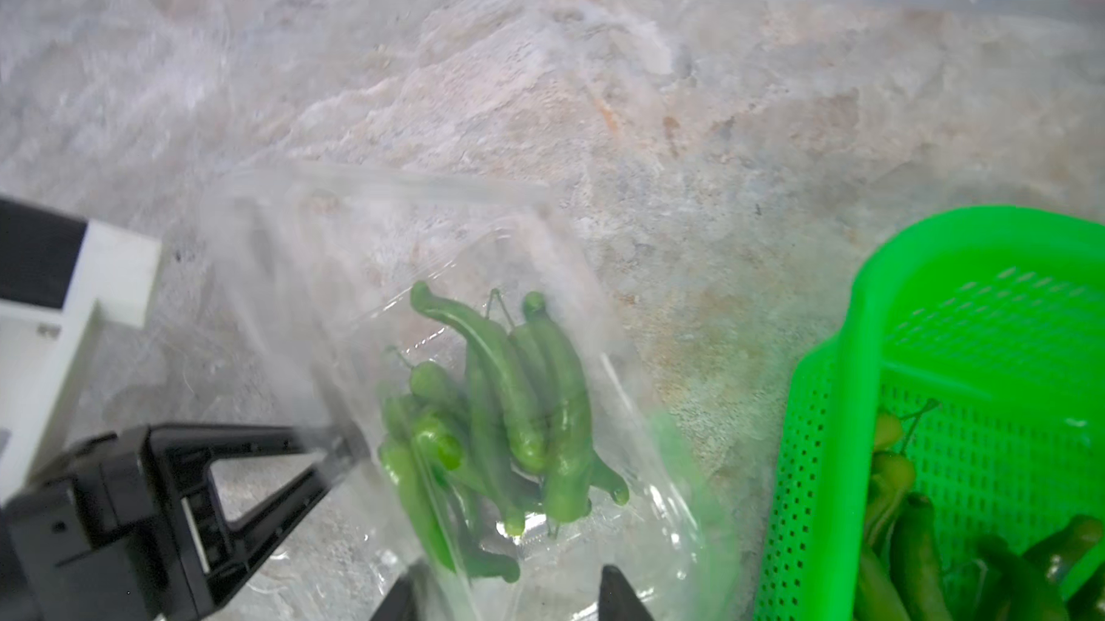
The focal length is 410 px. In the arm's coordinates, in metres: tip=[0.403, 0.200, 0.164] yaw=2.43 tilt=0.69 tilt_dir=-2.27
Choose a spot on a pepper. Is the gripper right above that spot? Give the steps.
Pepper: at (915, 563)
Going straight down, the gripper lands at: (527, 508)
Offset right in the image ≈ 0.187 m
Offset up in the image ≈ -0.017 m
Image right, in the arm's axes = (cos(yaw), sin(yaw)) = (cos(2.43), sin(2.43)) = (-0.757, 0.653)
Image up, in the arm's axes = (-sin(yaw), cos(yaw)) = (-0.653, -0.757)
Move = offset right × image right + offset up × image up = 0.187 × (-0.757, 0.653) + (-0.017) × (-0.653, -0.757) = (-0.130, 0.135) m
Target = tip + move = (0.403, 0.200) + (-0.130, 0.135) = (0.273, 0.335) m
Distance to move = √((-0.130)² + 0.135²) = 0.187 m
Lined up (within 0.02 m)? 0.187 ≥ 0.02, so no
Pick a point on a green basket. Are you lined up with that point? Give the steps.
Green basket: at (988, 320)
Going straight down, the gripper lands at: (527, 508)
Offset right in the image ≈ 0.232 m
Offset up in the image ≈ 0.092 m
Image right, in the arm's axes = (cos(yaw), sin(yaw)) = (cos(2.43), sin(2.43)) = (-0.757, 0.653)
Image up, in the arm's axes = (-sin(yaw), cos(yaw)) = (-0.653, -0.757)
Move = offset right × image right + offset up × image up = 0.232 × (-0.757, 0.653) + 0.092 × (-0.653, -0.757) = (-0.236, 0.082) m
Target = tip + move = (0.403, 0.200) + (-0.236, 0.082) = (0.167, 0.282) m
Distance to move = √((-0.236)² + 0.082²) = 0.250 m
Lined up (within 0.02 m)? 0.250 ≥ 0.02, so no
